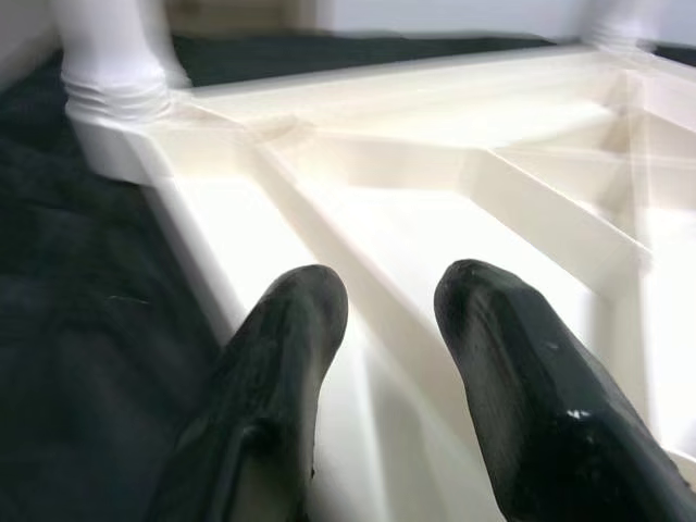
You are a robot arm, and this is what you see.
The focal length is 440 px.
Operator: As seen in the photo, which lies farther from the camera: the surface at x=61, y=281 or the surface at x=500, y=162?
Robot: The surface at x=500, y=162.
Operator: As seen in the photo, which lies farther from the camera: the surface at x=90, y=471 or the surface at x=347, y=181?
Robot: The surface at x=347, y=181.
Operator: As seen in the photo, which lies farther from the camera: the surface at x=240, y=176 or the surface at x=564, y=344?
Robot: The surface at x=240, y=176.
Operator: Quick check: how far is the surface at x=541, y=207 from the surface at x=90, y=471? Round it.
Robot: 20 centimeters.
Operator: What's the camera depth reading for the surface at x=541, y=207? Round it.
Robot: 21 centimeters.
